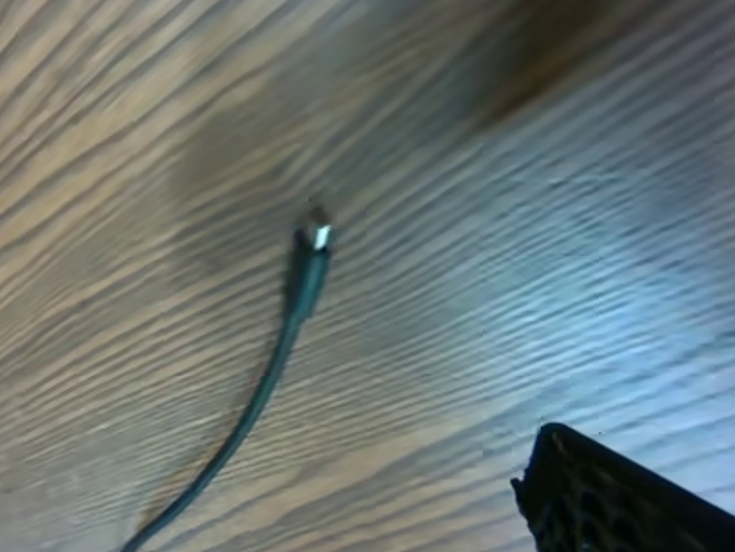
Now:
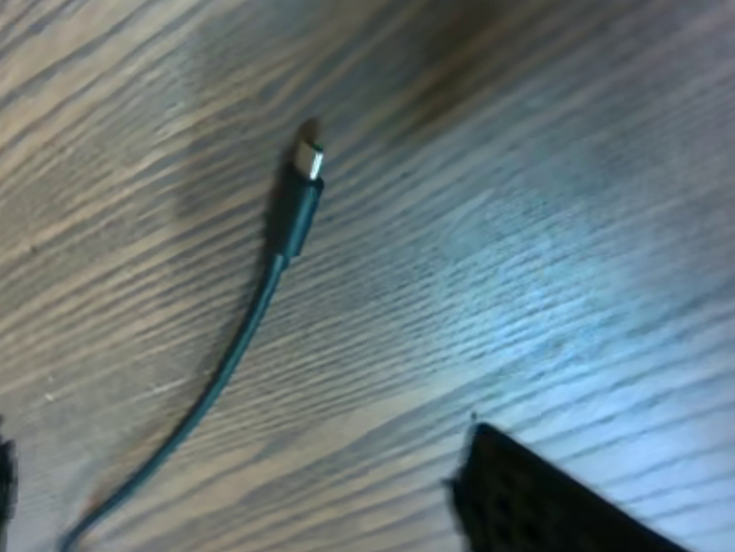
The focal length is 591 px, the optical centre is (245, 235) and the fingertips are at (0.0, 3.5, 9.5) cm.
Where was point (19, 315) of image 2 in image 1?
[74, 355]
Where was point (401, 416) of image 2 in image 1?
[427, 448]
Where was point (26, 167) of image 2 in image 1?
[73, 233]
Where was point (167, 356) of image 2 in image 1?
[204, 393]
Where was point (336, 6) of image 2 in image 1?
[333, 97]
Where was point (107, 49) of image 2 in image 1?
[136, 136]
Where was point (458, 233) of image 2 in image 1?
[471, 284]
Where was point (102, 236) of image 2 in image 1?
[141, 292]
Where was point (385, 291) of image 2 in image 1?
[401, 338]
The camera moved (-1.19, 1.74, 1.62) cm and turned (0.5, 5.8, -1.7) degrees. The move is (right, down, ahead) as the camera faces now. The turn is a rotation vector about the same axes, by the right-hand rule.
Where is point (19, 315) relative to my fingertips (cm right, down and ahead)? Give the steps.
In image 1: (74, 355)
Lens distortion: small
Corrected for the turn = (74, 355) rotated by (-0.5, -5.8, 1.7) degrees = (3, 359)
Parallax in y = 359 - 315 = 44 px
Pixels from centre = 359 - 235 = 124 px
Depth = (focal length * move down - pixels from centre * move ahead) / parallax = (591 * 1.74 - 124 * 1.62) / 44 = (1028.34 - 200.88) / 44 = 827.46 / 44 = 18.8 cm
Right of the camera = (x - centre x) * depth / focal length = (19 - 245) * 18.8 / 591 = -7.2 cm
Down from the camera = (y - centre y) * depth / focal length = (315 - 235) * 18.8 / 591 = 2.5 cm
From the fingertips = (right, down, depth) - fingertips = (-7.2, 2.5, 18.8) - (0.0, 3.5, 9.5) = (-7.2, -1.0, 9.3) cm
Between the fingers? no
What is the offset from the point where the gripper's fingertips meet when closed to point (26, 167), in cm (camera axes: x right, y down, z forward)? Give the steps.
In image 1: (73, 233)
Lens distortion: small
Corrected for the turn = (73, 233) rotated by (-0.5, -5.8, 1.7) degrees = (6, 232)
Parallax in y = 232 - 167 = 65 px
Pixels from centre = 232 - 235 = -3 px
Depth = (focal length * move down - pixels from centre * move ahead) / parallax = (591 * 1.74 - (-3) * 1.62) / 65 = (1028.34 - (-4.86)) / 65 = 1033.2 / 65 = 15.9 cm
Right of the camera = (x - centre x) * depth / focal length = (26 - 245) * 15.9 / 591 = -5.9 cm
Down from the camera = (y - centre y) * depth / focal length = (167 - 235) * 15.9 / 591 = -1.8 cm
From the fingertips = (right, down, depth) - fingertips = (-5.9, -1.8, 15.9) - (0.0, 3.5, 9.5) = (-5.9, -5.3, 6.4) cm
Between the fingers? no
